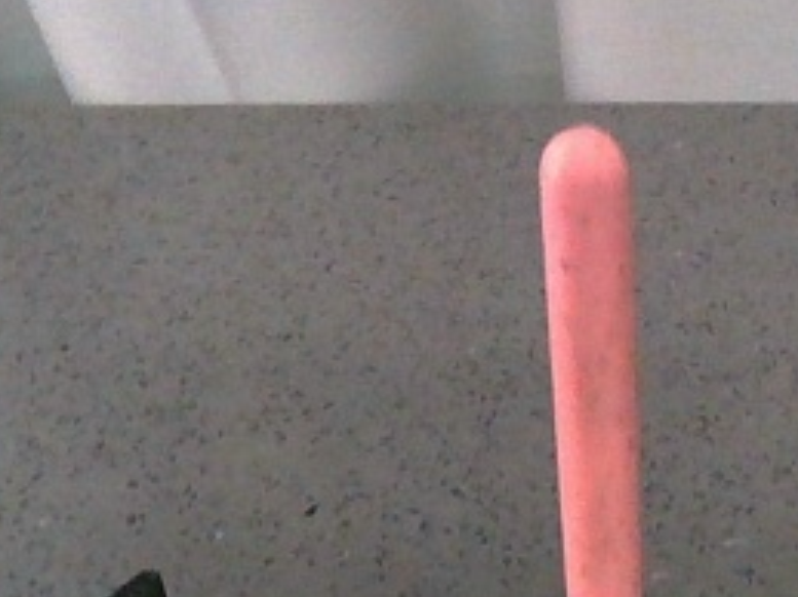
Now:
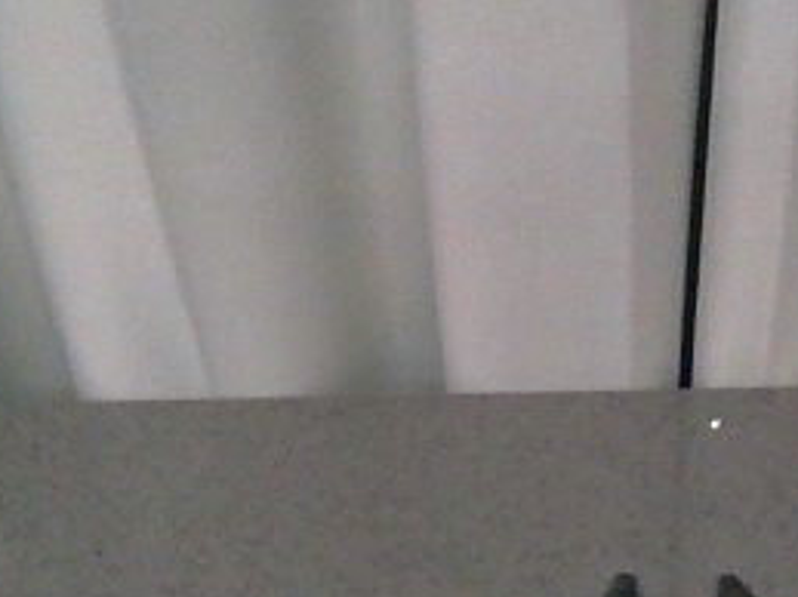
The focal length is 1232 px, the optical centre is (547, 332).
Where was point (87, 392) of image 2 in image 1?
[69, 92]
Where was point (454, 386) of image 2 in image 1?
[575, 94]
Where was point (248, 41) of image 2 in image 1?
out of view
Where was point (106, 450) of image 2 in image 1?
[84, 183]
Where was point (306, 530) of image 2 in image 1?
[355, 319]
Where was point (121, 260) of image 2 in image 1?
out of view
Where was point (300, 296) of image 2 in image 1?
out of view
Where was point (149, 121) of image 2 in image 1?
out of view
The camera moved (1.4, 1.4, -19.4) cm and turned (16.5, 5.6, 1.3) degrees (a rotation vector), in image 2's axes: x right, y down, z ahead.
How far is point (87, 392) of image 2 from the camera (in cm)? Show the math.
Match in image 1: (69, 92)
Lens distortion: small
Without the rotation = (69, 92) rotated by (-16.5, -5.6, -1.3) degrees = (-70, 460)
Disparity in x = -70 - 87 = -157 px
Pixels from centre = -70 - 547 = -617 px
Depth = (focal length · move right - pixels from centre · move ahead) / disparity = (1232 · 1.4 - (-617) · (-19.4)) / (-157) = (1724.8 - 11969.8) / (-157) = -10245 / (-157) = 65.3 cm
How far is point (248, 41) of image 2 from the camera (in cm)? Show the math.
Match in image 1: out of view, so can't triangulate
Estimated depth ≈ 54.6 cm
